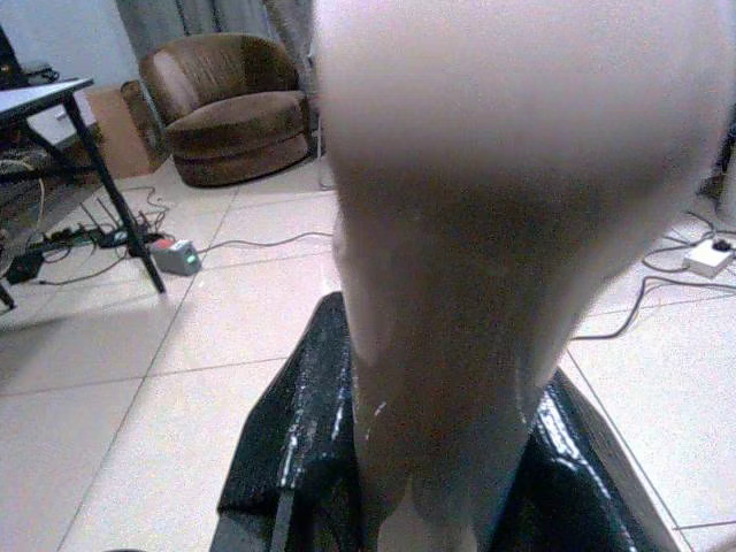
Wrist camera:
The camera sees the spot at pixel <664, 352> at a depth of 98 centimetres.
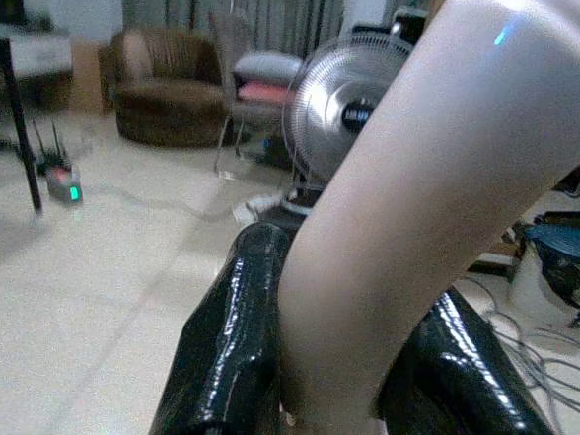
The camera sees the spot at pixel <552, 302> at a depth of 115 centimetres.
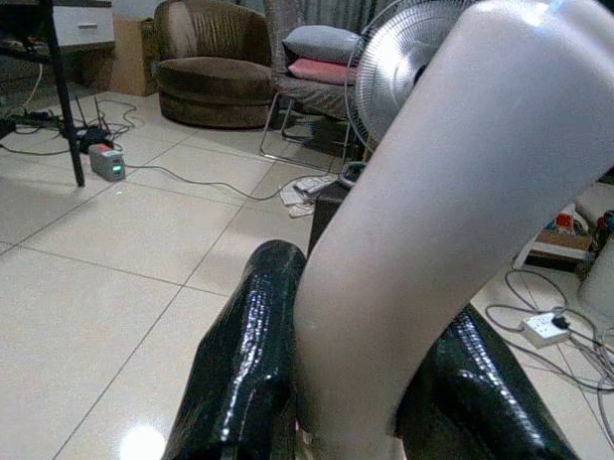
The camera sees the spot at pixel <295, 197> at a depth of 150 centimetres.
